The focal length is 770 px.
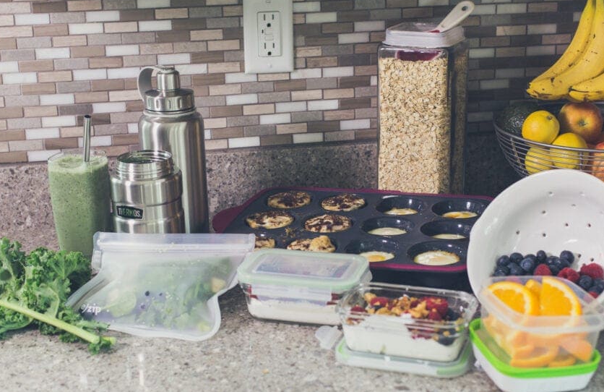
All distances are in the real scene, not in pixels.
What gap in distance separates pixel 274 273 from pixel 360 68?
0.57 meters

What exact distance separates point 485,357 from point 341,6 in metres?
0.77

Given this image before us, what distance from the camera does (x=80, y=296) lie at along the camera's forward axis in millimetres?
1132

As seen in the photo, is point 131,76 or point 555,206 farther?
point 131,76

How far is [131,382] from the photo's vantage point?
0.95 metres

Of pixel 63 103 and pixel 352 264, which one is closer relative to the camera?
pixel 352 264

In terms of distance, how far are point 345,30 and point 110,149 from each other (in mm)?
496

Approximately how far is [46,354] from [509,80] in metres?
0.99

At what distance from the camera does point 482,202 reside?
1.33 meters

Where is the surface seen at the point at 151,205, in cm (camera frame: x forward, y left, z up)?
(119, 23, -1)

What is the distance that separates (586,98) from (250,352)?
758mm

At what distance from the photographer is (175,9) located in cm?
141

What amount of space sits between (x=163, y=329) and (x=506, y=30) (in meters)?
0.87

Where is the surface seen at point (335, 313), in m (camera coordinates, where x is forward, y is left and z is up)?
(1.05, -0.05, -0.16)

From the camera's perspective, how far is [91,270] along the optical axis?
1269 mm

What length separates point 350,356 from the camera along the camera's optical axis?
38.0 inches

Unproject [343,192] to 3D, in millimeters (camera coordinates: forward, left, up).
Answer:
(1418, -76, 6)

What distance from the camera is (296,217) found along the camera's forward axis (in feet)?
4.36

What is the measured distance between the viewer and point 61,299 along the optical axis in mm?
1091

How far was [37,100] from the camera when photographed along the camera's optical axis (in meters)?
1.43

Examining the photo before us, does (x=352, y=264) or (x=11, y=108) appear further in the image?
(x=11, y=108)
